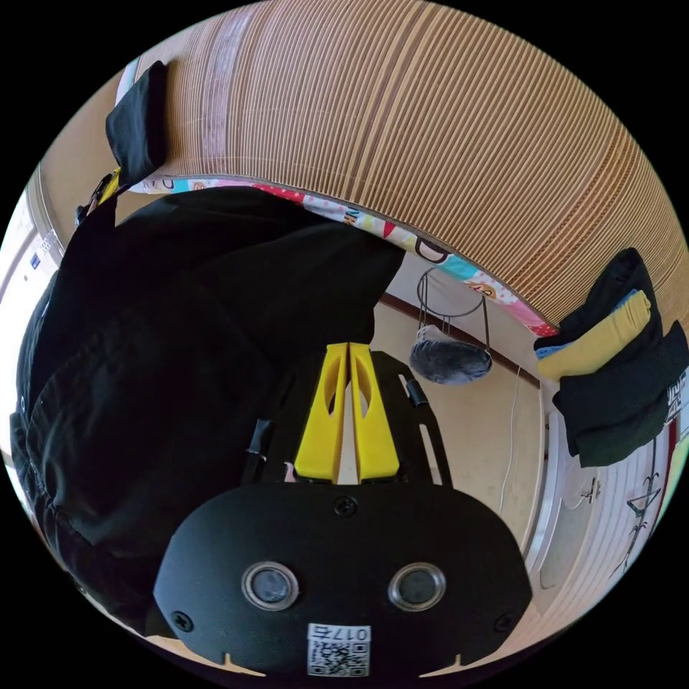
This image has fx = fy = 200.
Where along the depth axis is the spot at pixel (333, 500), counting from the camera?
(A) 1.2cm
(B) 4.5cm
(C) 8.9cm
(D) 2.3cm
Answer: (B) 4.5cm
How far back from the lens is the spot at pixel (249, 491)?
(A) 6.8cm
(B) 3.1cm
(C) 10.1cm
(D) 4.6cm
Answer: (D) 4.6cm
depth check: the spot at pixel (385, 498) beyond the spot at pixel (385, 239)?
(A) No
(B) Yes
Answer: (A) No
Is the spot at pixel (334, 219) more distant from the camera than 70cm?
(A) Yes
(B) No
Answer: (B) No
depth from camera for the spot at pixel (296, 504)
(A) 4.4cm
(B) 2.4cm
(C) 1.3cm
Answer: (A) 4.4cm
Depth to the spot at pixel (421, 489), please.
(A) 4.7cm
(B) 10.2cm
Answer: (A) 4.7cm
Estimate the real-world distance between the spot at pixel (334, 219) and the spot at pixel (385, 239).
(A) 51.0cm
(B) 13.7cm
(C) 7.1cm
(D) 26.4cm
Answer: (B) 13.7cm
